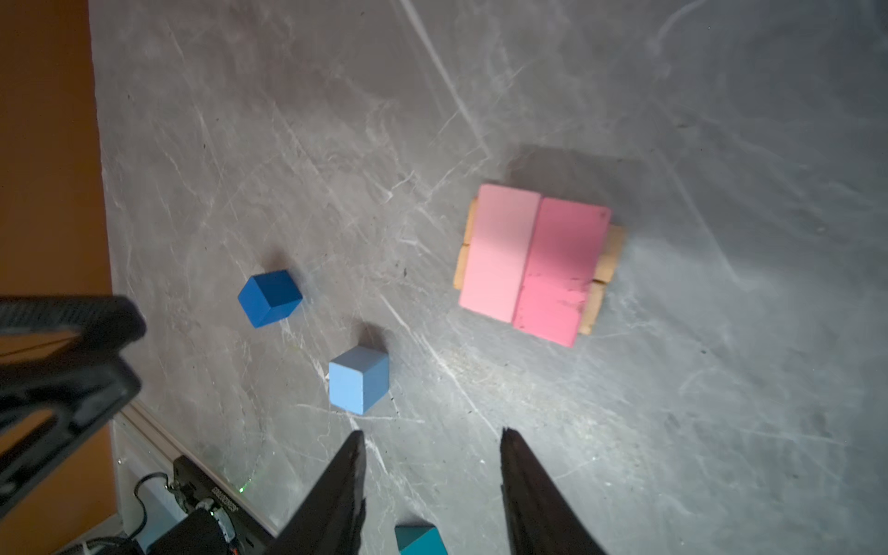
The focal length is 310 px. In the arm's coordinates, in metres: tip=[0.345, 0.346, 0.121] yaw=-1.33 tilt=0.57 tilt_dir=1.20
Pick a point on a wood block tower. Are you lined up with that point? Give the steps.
Wood block tower: at (533, 259)
Spot straight below the gripper: (511, 334)
Offset right in the picture ≈ 0.016 m
Offset up in the picture ≈ 0.047 m
Picture right, in the arm's axes = (cos(yaw), sin(yaw)) = (cos(-1.33), sin(-1.33)) = (0.238, -0.971)
Picture up, in the arm's axes = (-sin(yaw), cos(yaw)) = (0.971, 0.238)
Move = offset right * picture right + offset up * picture up = 0.016 * (0.238, -0.971) + 0.047 * (0.971, 0.238) = (0.049, -0.004) m
Goal = tip + move = (0.345, 0.346) + (0.049, -0.004) = (0.394, 0.342) m
Distance to move = sqrt(0.049^2 + (-0.004)^2) = 0.049 m
Lined up (within 0.02 m)? 0.049 >= 0.02, so no
